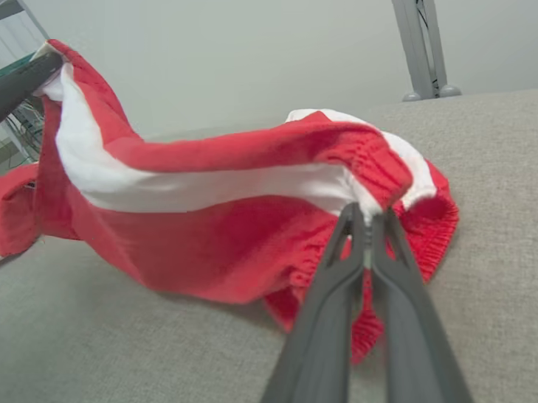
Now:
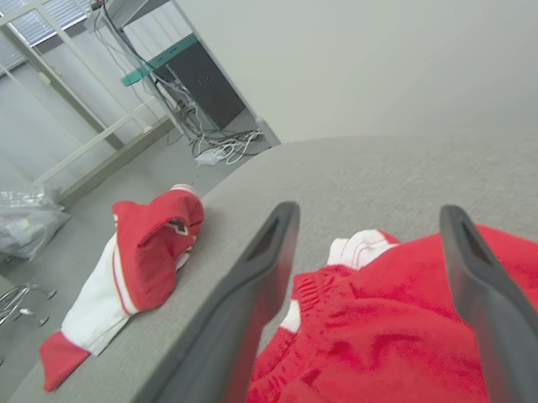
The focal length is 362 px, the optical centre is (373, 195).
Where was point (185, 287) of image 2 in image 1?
[47, 236]
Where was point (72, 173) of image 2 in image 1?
out of view
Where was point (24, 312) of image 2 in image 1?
out of view
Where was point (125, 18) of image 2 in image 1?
out of view
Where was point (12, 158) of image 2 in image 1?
out of view
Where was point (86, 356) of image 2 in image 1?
out of view
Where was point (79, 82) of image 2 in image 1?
out of view
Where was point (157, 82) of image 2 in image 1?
out of view
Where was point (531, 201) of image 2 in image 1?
hidden
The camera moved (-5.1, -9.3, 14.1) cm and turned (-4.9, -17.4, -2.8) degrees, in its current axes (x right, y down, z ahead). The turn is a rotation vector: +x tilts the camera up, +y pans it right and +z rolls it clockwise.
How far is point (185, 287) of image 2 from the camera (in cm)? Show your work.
Same point in image 1: (47, 236)
Lens distortion: too large to triangulate
Estimated depth: about 33.9 cm
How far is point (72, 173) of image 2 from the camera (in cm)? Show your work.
Same point in image 1: out of view, so can't triangulate
Estimated depth: about 241.5 cm
